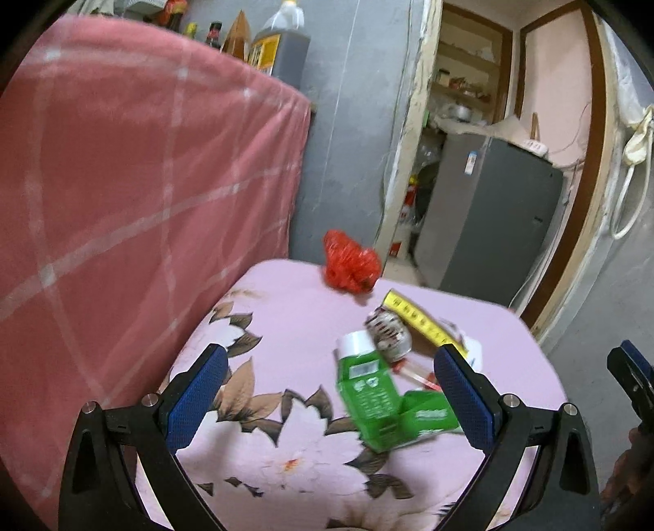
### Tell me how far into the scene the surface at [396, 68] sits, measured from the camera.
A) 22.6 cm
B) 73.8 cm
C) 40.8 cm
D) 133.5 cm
C

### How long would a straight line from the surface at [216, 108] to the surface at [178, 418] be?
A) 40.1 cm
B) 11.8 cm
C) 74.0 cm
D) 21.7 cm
D

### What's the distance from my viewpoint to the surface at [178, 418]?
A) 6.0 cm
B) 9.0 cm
A

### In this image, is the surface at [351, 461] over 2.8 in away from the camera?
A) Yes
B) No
A

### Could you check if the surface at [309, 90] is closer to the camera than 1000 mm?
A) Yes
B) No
A

